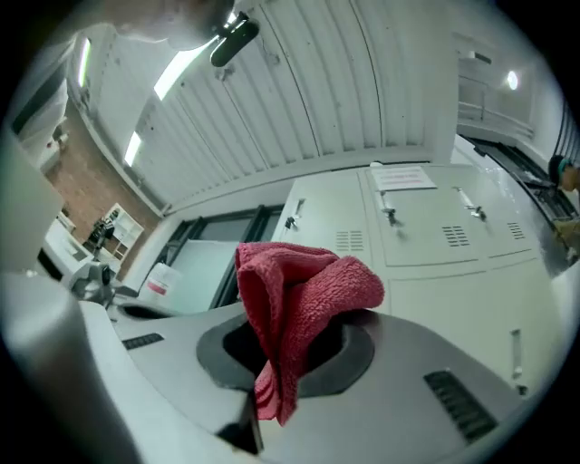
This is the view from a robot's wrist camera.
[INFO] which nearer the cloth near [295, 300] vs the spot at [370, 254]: The cloth near [295, 300].
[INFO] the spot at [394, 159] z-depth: 111.2 cm.
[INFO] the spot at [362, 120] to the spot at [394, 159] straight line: 52.0 cm.
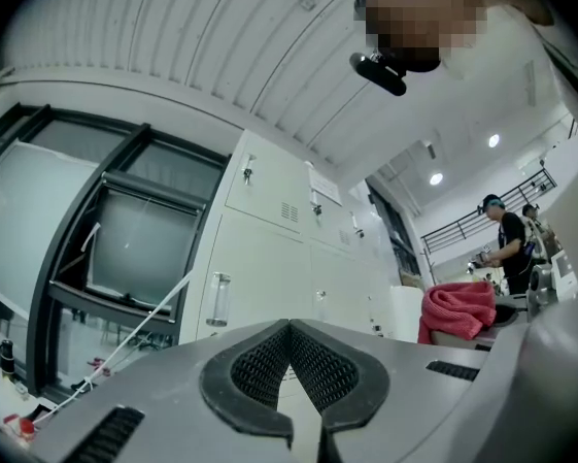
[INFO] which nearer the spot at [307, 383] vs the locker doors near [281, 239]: The spot at [307, 383].
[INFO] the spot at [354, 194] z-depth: 224.2 cm.
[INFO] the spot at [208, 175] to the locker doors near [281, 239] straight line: 142.7 cm.
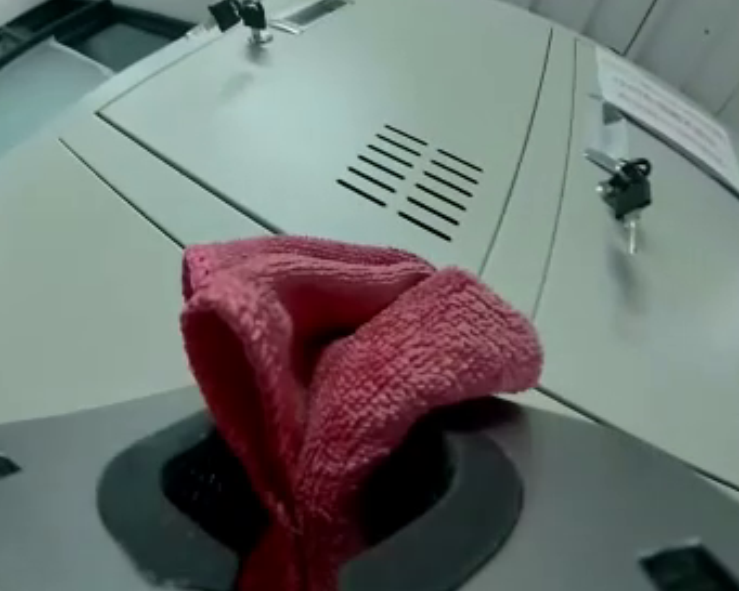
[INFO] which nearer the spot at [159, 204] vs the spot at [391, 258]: The spot at [391, 258].
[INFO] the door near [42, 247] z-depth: 11.8 cm.
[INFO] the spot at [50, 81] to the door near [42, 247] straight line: 235.3 cm.
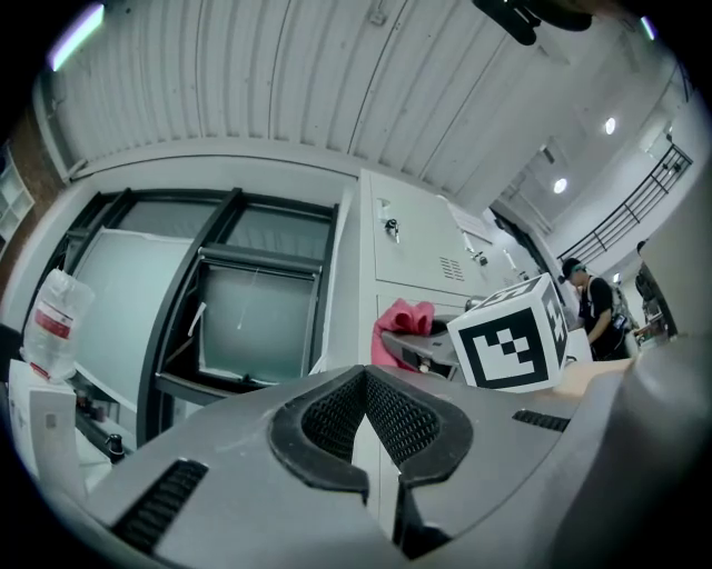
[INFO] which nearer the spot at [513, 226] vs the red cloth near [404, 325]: The red cloth near [404, 325].
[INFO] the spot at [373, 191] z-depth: 45.7 cm.
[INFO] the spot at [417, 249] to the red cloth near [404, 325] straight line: 24.0 cm.
